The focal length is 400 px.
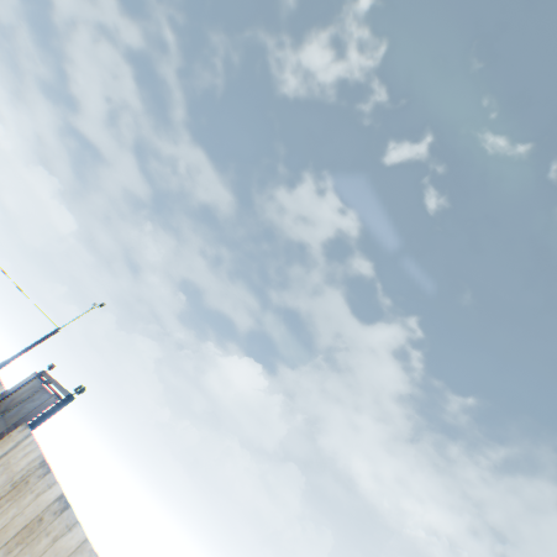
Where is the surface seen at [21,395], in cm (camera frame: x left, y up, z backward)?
(1778, -844, -3023)

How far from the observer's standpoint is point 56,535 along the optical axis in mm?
13297

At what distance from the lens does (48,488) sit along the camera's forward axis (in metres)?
16.2

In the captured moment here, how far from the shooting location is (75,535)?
503 inches

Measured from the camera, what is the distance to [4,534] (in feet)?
49.0

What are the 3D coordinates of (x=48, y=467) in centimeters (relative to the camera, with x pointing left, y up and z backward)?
(944, -804, -1778)

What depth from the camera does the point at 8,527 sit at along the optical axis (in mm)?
15163

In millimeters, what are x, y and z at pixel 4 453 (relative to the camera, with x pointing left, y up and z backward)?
(13576, -8972, -21642)

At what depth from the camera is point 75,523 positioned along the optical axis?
13329 mm

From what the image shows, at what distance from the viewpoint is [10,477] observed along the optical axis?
740 inches

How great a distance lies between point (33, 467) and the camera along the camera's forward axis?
18507mm

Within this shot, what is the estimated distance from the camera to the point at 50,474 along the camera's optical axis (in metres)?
17.1
